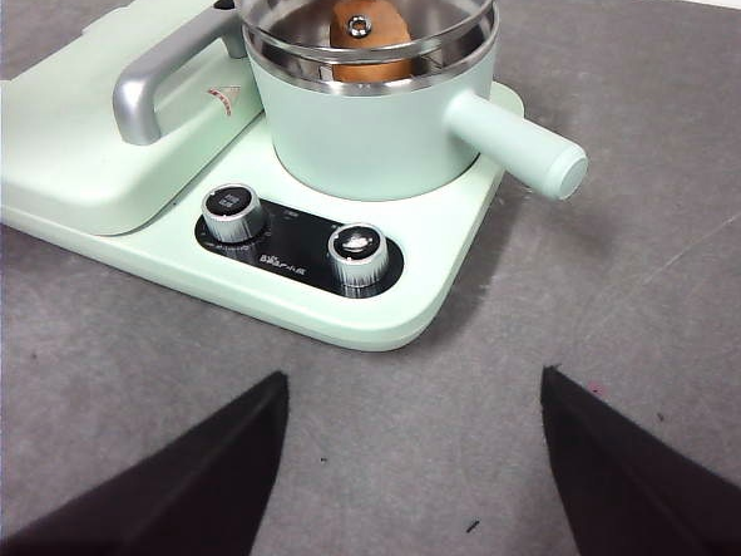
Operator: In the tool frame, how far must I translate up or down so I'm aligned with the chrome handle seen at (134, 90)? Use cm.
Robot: 4.0 cm up
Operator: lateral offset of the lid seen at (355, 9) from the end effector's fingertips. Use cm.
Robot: 3.5 cm left
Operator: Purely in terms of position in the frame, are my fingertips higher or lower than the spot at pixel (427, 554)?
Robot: Higher
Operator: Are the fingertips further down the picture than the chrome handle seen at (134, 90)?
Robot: Yes
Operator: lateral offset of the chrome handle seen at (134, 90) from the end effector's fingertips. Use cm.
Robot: 16.4 cm left
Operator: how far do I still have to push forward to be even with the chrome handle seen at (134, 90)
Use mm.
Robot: About 244 mm
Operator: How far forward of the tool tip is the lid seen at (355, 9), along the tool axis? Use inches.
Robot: About 10.8 in
